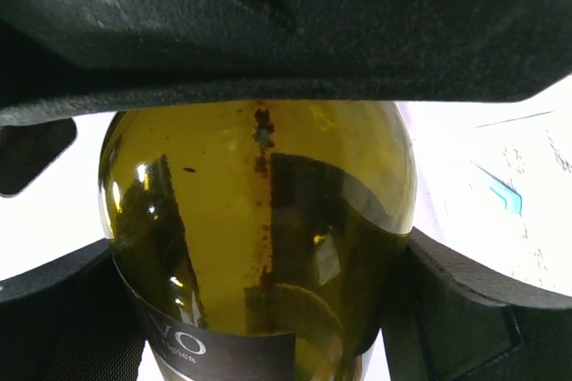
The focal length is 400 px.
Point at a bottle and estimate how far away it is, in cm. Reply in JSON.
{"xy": [258, 189], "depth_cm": 7.8}
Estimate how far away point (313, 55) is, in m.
0.049
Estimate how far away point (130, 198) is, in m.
0.084
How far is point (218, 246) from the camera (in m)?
0.080
